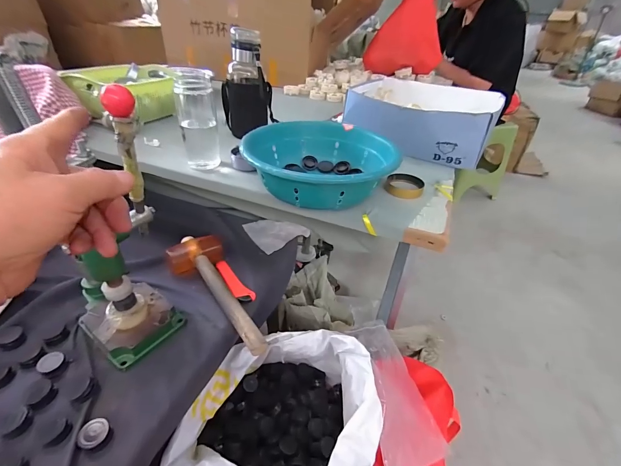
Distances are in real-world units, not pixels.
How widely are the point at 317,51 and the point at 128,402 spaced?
4.377 ft

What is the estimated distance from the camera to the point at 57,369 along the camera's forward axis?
0.451 m

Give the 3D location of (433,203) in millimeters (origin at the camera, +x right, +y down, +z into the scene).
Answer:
(222, -54, 547)

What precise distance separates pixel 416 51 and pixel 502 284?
121.7 centimetres

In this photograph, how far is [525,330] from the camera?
57.33 inches

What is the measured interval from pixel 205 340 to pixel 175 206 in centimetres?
38.0

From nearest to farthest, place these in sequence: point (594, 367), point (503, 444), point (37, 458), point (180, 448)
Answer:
point (37, 458)
point (180, 448)
point (503, 444)
point (594, 367)

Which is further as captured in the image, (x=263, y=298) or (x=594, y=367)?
(x=594, y=367)

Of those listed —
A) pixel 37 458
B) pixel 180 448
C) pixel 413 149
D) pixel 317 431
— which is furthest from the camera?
pixel 413 149

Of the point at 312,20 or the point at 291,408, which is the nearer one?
the point at 291,408

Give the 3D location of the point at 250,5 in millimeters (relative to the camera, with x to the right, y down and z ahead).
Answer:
(-223, -851, 1137)

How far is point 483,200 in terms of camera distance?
6.153ft

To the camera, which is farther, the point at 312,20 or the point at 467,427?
the point at 312,20

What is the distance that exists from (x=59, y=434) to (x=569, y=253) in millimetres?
1886

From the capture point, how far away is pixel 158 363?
0.475 metres

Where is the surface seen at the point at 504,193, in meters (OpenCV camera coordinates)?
(1.169, -0.237, 1.830)

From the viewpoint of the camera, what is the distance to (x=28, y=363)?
1.494 ft

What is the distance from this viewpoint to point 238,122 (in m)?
0.740

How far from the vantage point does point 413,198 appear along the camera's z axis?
572 millimetres

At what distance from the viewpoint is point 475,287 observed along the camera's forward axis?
170.4 centimetres

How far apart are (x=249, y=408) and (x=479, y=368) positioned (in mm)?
840

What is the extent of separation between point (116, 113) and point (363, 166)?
419mm

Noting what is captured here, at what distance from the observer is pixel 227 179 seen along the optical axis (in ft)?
1.978
